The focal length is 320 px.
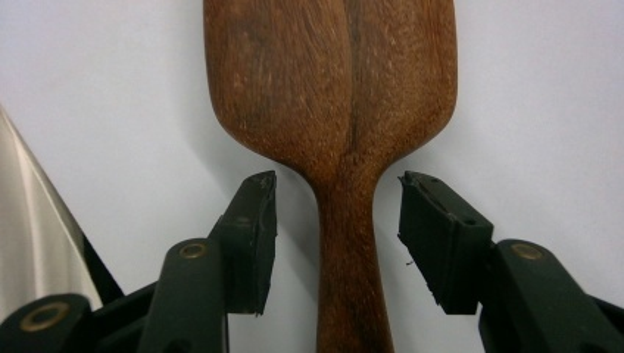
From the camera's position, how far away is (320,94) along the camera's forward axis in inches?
3.05

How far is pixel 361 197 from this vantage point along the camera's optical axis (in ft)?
0.26

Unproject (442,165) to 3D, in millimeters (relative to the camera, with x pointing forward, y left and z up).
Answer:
(130, -53, 4)

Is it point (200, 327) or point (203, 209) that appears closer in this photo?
point (200, 327)

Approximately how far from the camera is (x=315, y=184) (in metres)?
0.08

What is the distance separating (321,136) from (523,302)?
51 mm

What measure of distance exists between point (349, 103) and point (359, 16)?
0.069 ft

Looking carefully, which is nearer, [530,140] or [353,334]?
[353,334]

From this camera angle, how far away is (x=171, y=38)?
0.13 metres

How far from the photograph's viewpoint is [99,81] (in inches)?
5.05

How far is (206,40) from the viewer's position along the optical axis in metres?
0.08

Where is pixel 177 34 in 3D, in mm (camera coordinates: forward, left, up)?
(134, 57, 60)

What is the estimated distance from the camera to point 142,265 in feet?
0.38

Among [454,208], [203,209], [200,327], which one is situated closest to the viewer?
[200,327]

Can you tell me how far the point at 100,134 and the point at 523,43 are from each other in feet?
0.60

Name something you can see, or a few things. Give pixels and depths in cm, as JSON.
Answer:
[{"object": "handle", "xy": [352, 250], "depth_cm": 8.1}]

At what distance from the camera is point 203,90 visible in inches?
5.12

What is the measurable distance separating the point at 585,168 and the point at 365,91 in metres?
0.12
